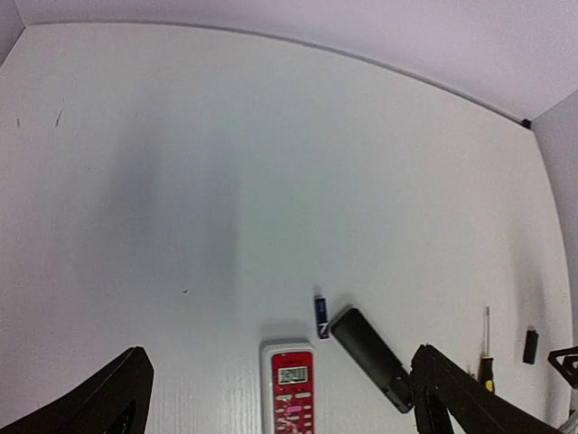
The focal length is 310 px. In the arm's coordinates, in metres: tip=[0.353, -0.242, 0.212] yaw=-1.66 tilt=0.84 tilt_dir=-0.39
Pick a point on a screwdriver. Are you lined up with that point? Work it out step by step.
Screwdriver: at (486, 363)
Going straight down, the gripper lands at: (213, 336)
Error right in the picture ~ 0.365 m
Error up in the picture ~ -0.070 m
Picture right, in the arm's axes = (cos(yaw), sin(yaw)) = (cos(-1.66), sin(-1.66)) = (-0.089, -0.996)
Picture up, in the arm's axes = (-sin(yaw), cos(yaw)) = (0.996, -0.089)
Move = error right * picture right + error up * picture up = 0.365 * (-0.089, -0.996) + (-0.070) * (0.996, -0.089) = (-0.102, -0.357) m
New position = tip + move = (0.353, -0.242) + (-0.102, -0.357) = (0.251, -0.599) m
Length of the move = sqrt((-0.102)**2 + (-0.357)**2) = 0.371 m
Lined up (within 0.02 m)? 0.371 >= 0.02, so no
